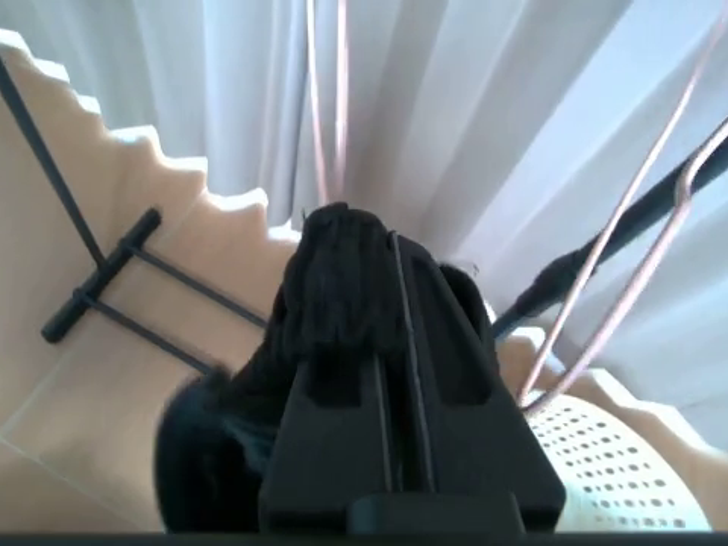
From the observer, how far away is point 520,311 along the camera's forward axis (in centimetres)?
50.4

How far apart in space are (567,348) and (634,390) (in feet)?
0.723

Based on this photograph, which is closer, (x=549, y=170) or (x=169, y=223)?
(x=549, y=170)

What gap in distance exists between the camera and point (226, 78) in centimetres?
100.0

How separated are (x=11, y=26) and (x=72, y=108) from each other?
0.933 feet

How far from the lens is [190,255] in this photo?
1.260 m

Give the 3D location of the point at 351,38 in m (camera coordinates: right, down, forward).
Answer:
(-0.022, -0.384, 0.807)

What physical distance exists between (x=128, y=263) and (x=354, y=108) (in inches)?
27.57

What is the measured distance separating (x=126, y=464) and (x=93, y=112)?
3.280ft

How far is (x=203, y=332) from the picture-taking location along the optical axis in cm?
117.9

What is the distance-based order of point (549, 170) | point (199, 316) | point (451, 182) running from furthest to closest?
point (199, 316) → point (451, 182) → point (549, 170)

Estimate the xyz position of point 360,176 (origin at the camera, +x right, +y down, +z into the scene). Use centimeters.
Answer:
(-1.1, -21.9, 112.7)

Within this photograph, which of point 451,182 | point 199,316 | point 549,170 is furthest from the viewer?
point 199,316

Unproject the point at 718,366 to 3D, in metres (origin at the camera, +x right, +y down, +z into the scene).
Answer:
(0.742, 0.196, 1.062)

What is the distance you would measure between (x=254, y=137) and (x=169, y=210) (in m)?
0.336

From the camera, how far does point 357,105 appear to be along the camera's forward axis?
944 millimetres

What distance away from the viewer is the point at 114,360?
1.114m

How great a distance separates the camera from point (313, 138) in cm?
101.0

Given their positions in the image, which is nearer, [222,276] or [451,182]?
[451,182]

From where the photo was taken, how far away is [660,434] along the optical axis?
128.0cm

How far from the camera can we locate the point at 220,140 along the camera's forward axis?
1.153 meters

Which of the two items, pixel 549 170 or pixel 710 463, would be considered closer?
pixel 549 170

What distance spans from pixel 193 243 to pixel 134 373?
1.185 feet
